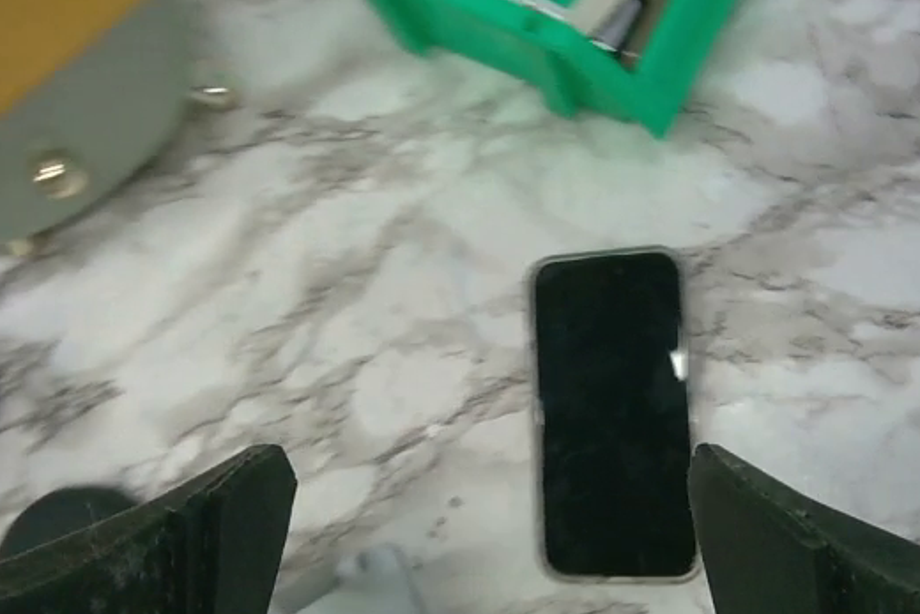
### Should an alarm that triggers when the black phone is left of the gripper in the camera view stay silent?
yes

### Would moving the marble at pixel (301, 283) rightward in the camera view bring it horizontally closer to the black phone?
yes

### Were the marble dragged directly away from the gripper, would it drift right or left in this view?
left

